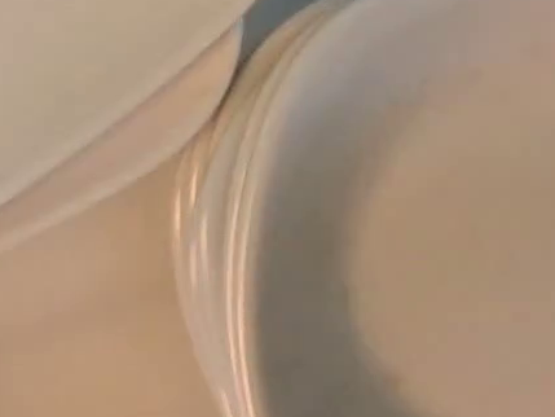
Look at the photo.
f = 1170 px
Question: From this vantage point, how far off is pixel x=485, y=225? Use centimeters. Use a full sentence.
Answer: The estimated depth of pixel x=485, y=225 from the camera is 24.8 centimeters.

Question: In this picture, how far from the camera is pixel x=326, y=260? Use centimeters. Use a full sentence.
Answer: The distance between the camera and pixel x=326, y=260 comes out to 23.3 centimeters.

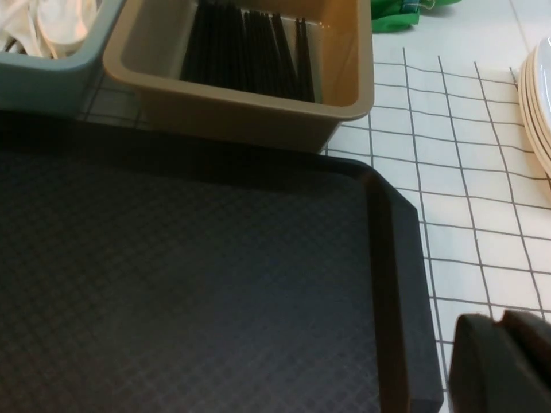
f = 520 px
Question: From this vantage point, how far off is the checked cloth at pixel x=503, y=201? Use centimeters. Use a full sentence.
Answer: The estimated depth of the checked cloth at pixel x=503, y=201 from the camera is 51.9 centimeters.

Question: In this picture, how far from the camera is pixel x=410, y=65? Use centimeters. Use a full sentence.
Answer: The distance between the camera and pixel x=410, y=65 comes out to 64.9 centimeters.

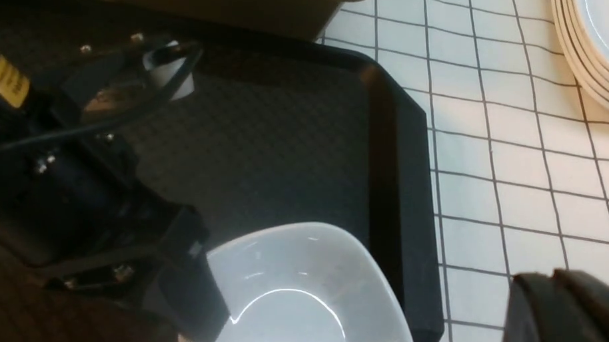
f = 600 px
Question: From this vantage point, how far off is the dish at pixel x=304, y=303? Use centimeters. Use a full sentence.
Answer: The estimated depth of the dish at pixel x=304, y=303 from the camera is 38.3 centimeters.

Question: In this picture, how far from the camera is the tray at pixel x=384, y=130? Use centimeters. Use a full sentence.
Answer: The distance between the camera and the tray at pixel x=384, y=130 comes out to 45.3 centimeters.

